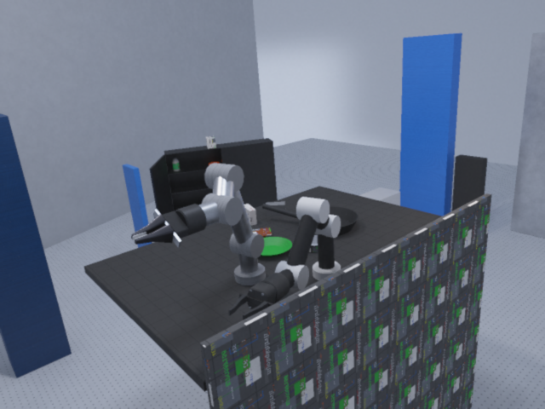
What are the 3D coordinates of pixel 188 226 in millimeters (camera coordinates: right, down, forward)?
(-200, 52, 1047)

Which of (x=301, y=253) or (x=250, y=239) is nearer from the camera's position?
(x=301, y=253)

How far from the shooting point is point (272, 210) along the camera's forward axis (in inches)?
72.07

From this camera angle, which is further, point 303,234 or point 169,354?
point 303,234

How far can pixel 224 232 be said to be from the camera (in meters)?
1.786

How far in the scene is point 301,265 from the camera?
1.198 meters

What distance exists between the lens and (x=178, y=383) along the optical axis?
221.2 centimetres

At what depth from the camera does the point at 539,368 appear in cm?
212.2

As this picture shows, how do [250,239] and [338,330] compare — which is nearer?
[338,330]

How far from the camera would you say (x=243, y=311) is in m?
1.228

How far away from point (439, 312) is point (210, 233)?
911 mm

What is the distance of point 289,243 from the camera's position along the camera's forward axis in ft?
5.202

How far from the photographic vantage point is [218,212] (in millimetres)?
1107

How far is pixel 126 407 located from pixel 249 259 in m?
1.243

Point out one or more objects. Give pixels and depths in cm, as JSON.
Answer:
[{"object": "plate", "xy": [275, 246], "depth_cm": 160.8}]

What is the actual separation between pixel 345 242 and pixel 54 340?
5.839ft

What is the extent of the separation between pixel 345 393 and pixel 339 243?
1.739ft

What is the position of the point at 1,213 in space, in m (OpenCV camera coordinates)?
(-1.310, 0.043, 2.123)
